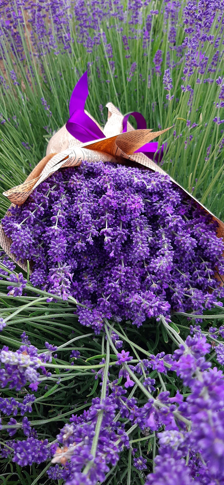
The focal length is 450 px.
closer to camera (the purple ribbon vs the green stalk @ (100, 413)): The green stalk
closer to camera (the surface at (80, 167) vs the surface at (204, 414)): The surface at (204, 414)
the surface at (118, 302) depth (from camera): 0.60 m
